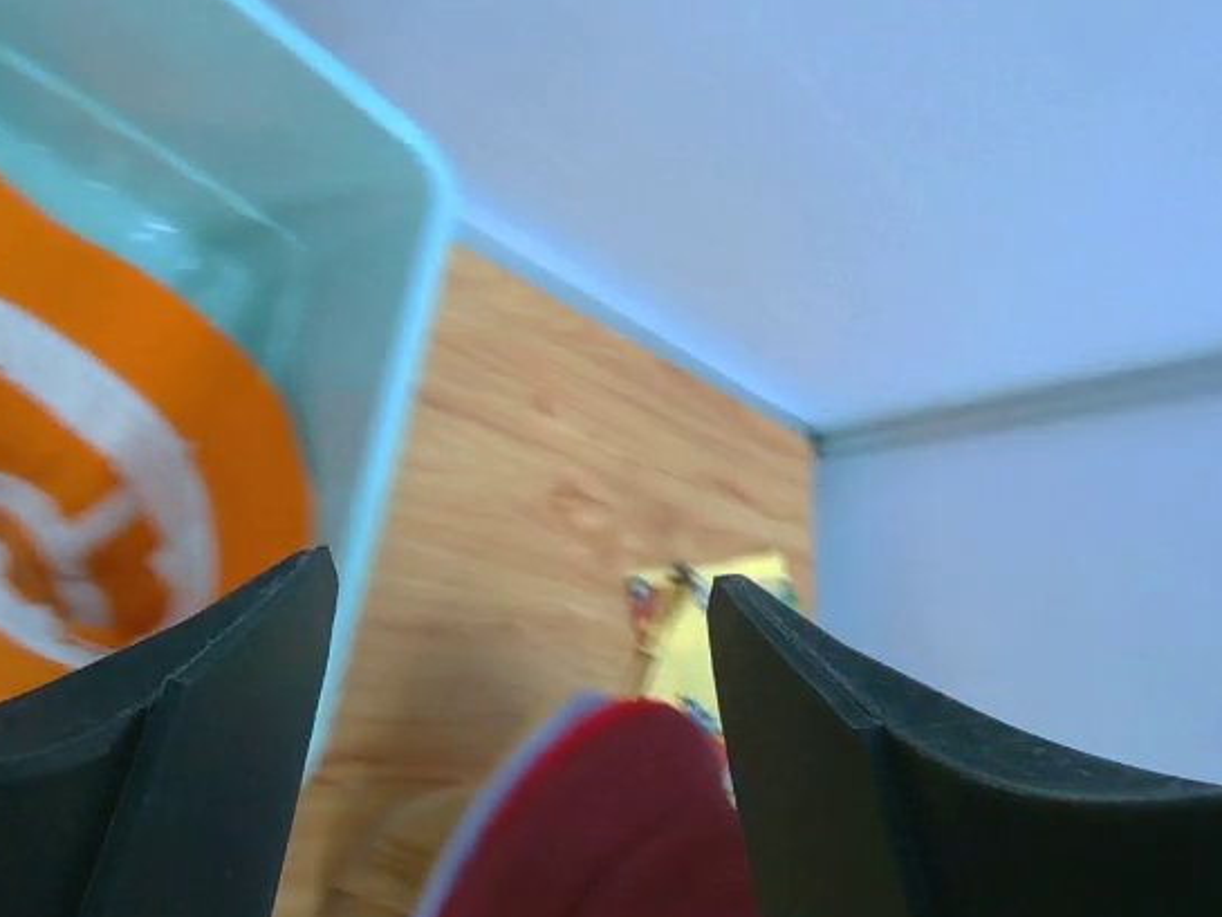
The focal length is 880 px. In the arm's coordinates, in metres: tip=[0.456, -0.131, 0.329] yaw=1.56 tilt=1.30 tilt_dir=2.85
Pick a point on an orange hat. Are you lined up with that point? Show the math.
Orange hat: pixel (41, 454)
Going straight down, the gripper lands at: (8, 668)
Gap right in the image ≈ -0.006 m (measured parallel to the ground, though from here the point appears right of the landing spot)
Gap up in the image ≈ 0.092 m
Image right, in the arm's axes = (cos(yaw), sin(yaw)) = (cos(1.56), sin(1.56)) = (0.011, 1.000)
Image up, in the arm's axes = (-sin(yaw), cos(yaw)) = (-1.000, 0.011)
Move = gap right · image right + gap up · image up = -0.006 · (0.011, 1.000) + 0.092 · (-1.000, 0.011) = (-0.092, -0.005) m
Goal = tip + move = (0.456, -0.131) + (-0.092, -0.005) = (0.364, -0.136) m
Length of the move = √((-0.092)² + (-0.005)²) = 0.092 m
Lined up (within 0.02 m)? 0.092 ≥ 0.02, so no
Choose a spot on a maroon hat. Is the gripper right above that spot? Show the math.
Maroon hat: pixel (604, 882)
Going straight down, the gripper lands at: (8, 668)
Gap right in the image ≈ 0.190 m
Gap up in the image ≈ -0.076 m
Image right, in the arm's axes = (cos(yaw), sin(yaw)) = (cos(1.56), sin(1.56)) = (0.011, 1.000)
Image up, in the arm's axes = (-sin(yaw), cos(yaw)) = (-1.000, 0.011)
Move = gap right · image right + gap up · image up = 0.190 · (0.011, 1.000) + (-0.076) · (-1.000, 0.011) = (0.078, 0.189) m
Goal = tip + move = (0.456, -0.131) + (0.078, 0.189) = (0.534, 0.058) m
Length of the move = √(0.078² + 0.189²) = 0.204 m
Lined up (within 0.02 m)? 0.204 ≥ 0.02, so no
